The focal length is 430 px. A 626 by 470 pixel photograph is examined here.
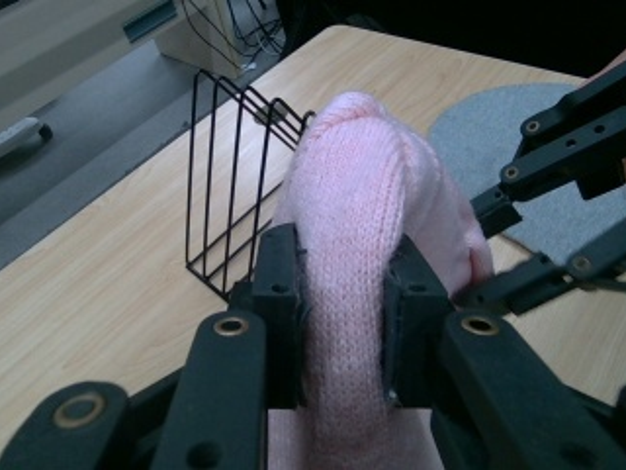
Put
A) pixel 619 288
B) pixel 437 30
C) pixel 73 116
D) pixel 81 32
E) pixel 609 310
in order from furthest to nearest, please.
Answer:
pixel 73 116 → pixel 437 30 → pixel 81 32 → pixel 609 310 → pixel 619 288

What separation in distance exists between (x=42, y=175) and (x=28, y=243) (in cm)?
35.0

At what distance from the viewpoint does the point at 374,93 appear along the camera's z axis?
0.591 metres

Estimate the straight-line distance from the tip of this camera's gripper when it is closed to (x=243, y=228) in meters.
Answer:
0.360

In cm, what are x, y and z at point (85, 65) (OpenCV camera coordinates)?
(-73.5, -54.6, 132.0)

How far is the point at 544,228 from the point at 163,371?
14.74 inches

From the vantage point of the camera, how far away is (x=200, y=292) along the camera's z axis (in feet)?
1.378

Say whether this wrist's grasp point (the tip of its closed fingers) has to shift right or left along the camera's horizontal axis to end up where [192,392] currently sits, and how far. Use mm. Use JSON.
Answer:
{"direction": "left", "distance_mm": 19}

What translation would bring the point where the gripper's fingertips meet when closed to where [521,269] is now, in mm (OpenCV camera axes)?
(78, 6, 56)

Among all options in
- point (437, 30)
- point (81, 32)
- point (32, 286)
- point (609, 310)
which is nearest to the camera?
point (609, 310)

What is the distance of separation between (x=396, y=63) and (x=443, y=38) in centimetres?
93.0

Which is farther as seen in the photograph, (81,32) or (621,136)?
(81,32)

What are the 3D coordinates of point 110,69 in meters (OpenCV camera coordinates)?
(-0.989, -0.807, 2.008)

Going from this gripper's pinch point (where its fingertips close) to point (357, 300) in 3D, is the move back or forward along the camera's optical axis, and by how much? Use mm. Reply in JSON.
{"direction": "back", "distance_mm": 27}

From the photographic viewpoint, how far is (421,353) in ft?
0.262

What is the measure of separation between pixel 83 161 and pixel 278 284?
5.797ft

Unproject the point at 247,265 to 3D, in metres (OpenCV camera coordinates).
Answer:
(-0.067, 0.031, 0.431)

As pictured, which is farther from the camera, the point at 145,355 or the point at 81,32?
the point at 81,32

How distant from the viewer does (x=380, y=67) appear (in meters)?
0.627

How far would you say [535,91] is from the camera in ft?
1.743

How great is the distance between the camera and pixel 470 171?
0.463 m

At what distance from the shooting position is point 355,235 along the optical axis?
90 millimetres

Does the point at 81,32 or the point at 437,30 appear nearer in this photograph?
the point at 81,32

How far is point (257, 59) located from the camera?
1880mm

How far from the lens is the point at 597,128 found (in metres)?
0.178

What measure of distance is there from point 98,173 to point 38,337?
1.268m

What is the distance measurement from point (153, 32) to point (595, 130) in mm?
1588
